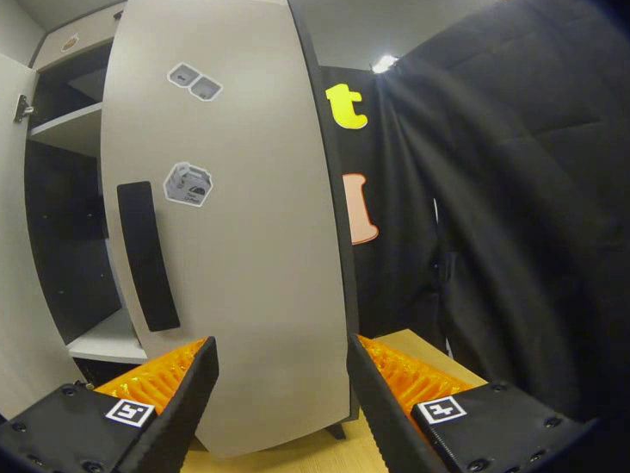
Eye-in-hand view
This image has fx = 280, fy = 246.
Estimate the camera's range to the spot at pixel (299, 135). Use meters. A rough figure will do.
roughly 0.30 m
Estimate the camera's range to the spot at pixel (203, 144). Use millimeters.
roughly 264 mm
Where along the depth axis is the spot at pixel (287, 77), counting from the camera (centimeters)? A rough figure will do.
roughly 29 cm
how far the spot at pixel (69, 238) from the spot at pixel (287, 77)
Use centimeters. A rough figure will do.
roughly 53 cm
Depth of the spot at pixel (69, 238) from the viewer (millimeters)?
roughly 392 mm
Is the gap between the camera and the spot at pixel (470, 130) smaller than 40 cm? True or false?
false
